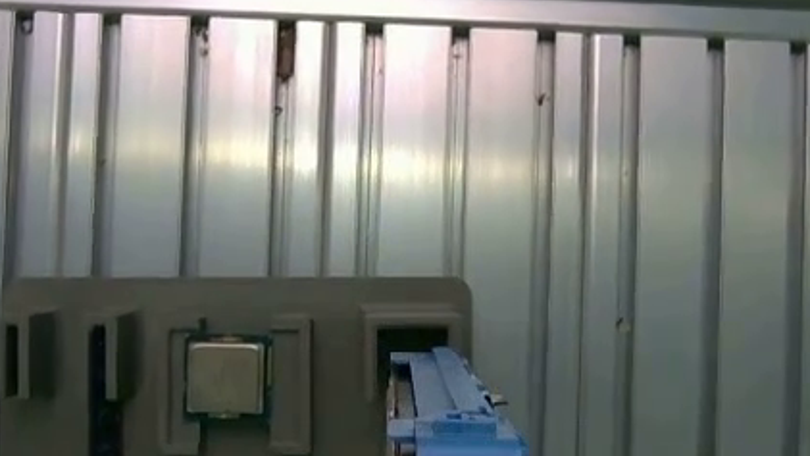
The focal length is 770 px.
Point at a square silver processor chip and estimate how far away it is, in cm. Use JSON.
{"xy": [224, 372], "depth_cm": 32.3}
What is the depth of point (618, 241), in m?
0.353
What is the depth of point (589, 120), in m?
0.356
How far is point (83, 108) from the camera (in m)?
0.346
